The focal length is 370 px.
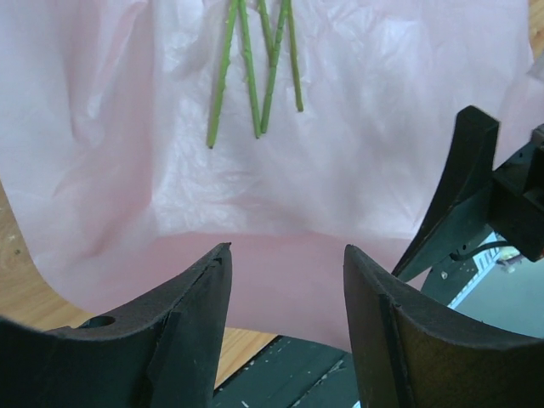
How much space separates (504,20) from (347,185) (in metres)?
0.296

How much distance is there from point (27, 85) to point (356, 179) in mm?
259

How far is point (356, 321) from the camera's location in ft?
0.381

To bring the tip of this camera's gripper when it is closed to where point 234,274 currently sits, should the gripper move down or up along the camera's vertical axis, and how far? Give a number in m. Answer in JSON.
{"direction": "down", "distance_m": 0.038}

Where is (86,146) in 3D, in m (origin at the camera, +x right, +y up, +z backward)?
(-0.121, 0.037, -0.244)

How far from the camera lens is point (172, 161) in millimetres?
269

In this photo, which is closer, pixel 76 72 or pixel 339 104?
pixel 76 72

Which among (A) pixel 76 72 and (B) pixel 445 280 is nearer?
(A) pixel 76 72

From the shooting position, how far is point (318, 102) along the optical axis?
0.314m

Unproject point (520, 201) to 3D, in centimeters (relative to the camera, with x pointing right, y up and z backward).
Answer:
(14.1, 0.2, -19.9)

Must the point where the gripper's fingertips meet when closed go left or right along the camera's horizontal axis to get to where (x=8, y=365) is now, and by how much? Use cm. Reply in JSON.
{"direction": "left", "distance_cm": 3.1}

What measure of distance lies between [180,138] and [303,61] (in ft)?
0.398

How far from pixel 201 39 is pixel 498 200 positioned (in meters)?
0.227

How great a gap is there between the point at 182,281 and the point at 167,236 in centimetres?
17.8

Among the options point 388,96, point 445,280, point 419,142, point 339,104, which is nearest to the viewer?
point 339,104

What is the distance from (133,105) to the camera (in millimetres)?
254

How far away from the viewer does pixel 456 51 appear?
38.6 cm

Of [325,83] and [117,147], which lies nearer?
[117,147]

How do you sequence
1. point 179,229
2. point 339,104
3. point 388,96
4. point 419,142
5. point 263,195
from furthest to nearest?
1. point 419,142
2. point 388,96
3. point 339,104
4. point 263,195
5. point 179,229

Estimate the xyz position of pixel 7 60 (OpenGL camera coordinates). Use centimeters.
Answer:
(-15.6, 8.4, -22.2)

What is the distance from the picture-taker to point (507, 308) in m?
0.463

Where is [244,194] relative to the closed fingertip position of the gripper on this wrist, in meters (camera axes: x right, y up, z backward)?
(-0.028, 0.027, -0.145)

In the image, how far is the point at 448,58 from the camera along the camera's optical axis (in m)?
0.381

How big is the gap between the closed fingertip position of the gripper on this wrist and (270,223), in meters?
0.158

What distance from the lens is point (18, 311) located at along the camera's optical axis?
23.6 cm

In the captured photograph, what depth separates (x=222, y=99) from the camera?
27.6cm

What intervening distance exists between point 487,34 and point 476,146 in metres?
0.305
